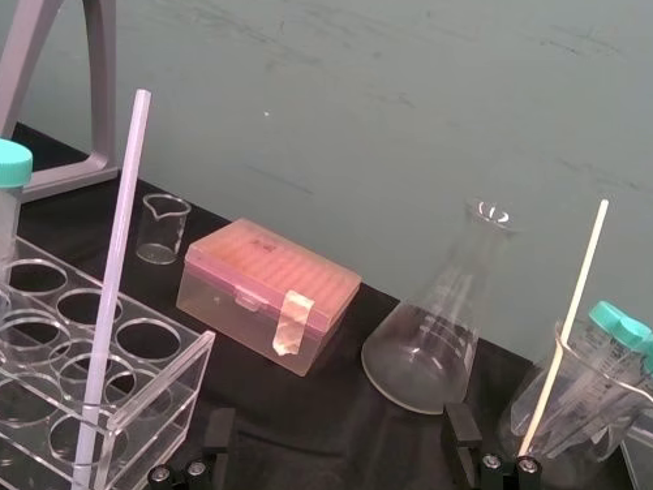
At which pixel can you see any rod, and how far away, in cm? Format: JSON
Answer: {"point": [112, 304], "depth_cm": 22.0}
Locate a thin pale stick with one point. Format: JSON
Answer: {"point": [566, 326]}
